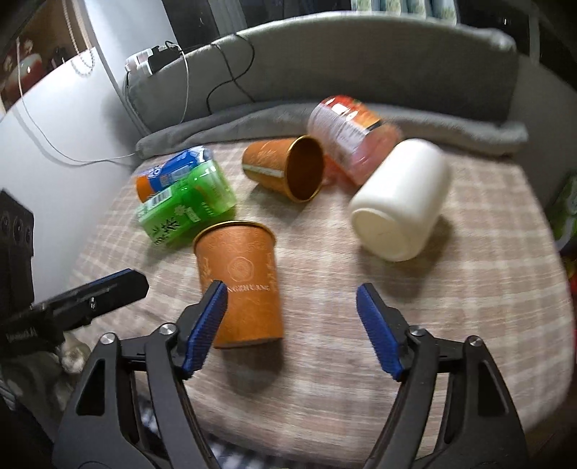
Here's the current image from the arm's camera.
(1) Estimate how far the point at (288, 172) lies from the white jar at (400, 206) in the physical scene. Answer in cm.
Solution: 14.2
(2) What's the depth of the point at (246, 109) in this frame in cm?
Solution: 36.8
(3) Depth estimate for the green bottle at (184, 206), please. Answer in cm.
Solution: 23.4
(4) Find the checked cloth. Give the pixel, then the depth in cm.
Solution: (451, 289), 15.4 centimetres
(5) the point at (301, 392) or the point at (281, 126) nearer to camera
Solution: point at (301, 392)
